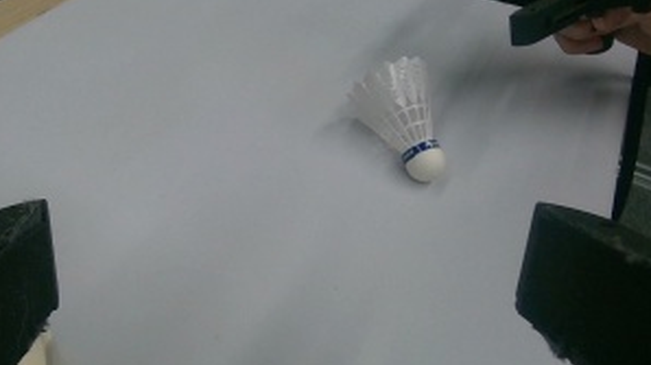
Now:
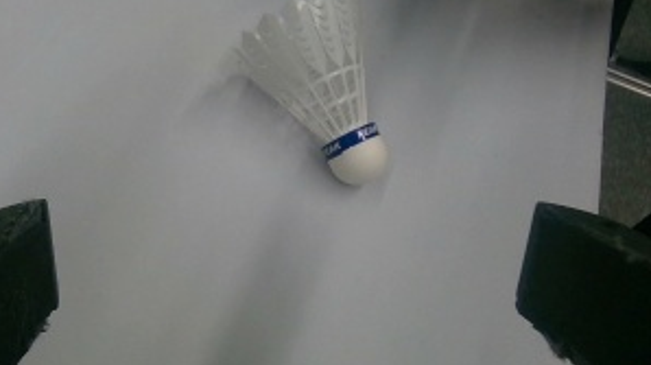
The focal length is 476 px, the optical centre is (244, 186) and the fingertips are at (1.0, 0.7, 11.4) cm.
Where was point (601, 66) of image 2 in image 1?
[616, 132]
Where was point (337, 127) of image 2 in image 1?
[411, 141]
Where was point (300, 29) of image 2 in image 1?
[390, 79]
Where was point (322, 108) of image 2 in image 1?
[402, 128]
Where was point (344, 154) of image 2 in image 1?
[416, 158]
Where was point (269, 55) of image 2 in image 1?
[370, 96]
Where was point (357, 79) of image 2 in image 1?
[425, 113]
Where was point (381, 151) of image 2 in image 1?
[441, 158]
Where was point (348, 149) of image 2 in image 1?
[419, 154]
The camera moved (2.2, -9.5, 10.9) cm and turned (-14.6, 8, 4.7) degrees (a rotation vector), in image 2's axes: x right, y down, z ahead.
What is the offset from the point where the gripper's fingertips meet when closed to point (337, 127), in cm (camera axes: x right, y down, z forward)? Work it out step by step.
In image 1: (411, 141)
Lens distortion: small
With the camera's turn undone = (411, 141) rotated by (14.6, -8, -4.7) degrees = (338, 6)
Shift in y = 6 - 127 = -121 px
Pixels from centre = 6 - 186 = -180 px
Depth = (focal length * move down - pixels from centre * move ahead) / shift = (476 * (-9.5) - (-180) * 10.9) / (-121) = (-4522 - (-1962)) / (-121) = -2560 / (-121) = 21.2 cm
Right of the camera = (x - centre x) * depth / focal length = (337 - 244) * 21.2 / 476 = 4.1 cm
Down from the camera = (y - centre y) * depth / focal length = (127 - 186) * 21.2 / 476 = -2.6 cm
From the fingertips = (right, down, depth) - fingertips = (4.1, -2.6, 21.2) - (1.0, 0.7, 11.4) = (3.1, -3.3, 9.8) cm
Is that point where the fingertips would close? no
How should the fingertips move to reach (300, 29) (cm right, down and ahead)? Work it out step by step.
In image 1: (390, 79)
Lens distortion: small
With the camera's turn undone = (390, 79) rotated by (14.6, -8, -4.7) degrees = (315, -63)
Shift in y = -63 - 29 = -92 px
Pixels from centre = -63 - 186 = -249 px
Depth = (focal length * move down - pixels from centre * move ahead) / shift = (476 * (-9.5) - (-249) * 10.9) / (-92) = (-4522 - (-2714.1)) / (-92) = -1807.9 / (-92) = 19.7 cm
Right of the camera = (x - centre x) * depth / focal length = (300 - 244) * 19.7 / 476 = 2.3 cm
Down from the camera = (y - centre y) * depth / focal length = (29 - 186) * 19.7 / 476 = -6.5 cm
From the fingertips = (right, down, depth) - fingertips = (2.3, -6.5, 19.7) - (1.0, 0.7, 11.4) = (1.3, -7.2, 8.3) cm
Is that point where the fingertips would close? no
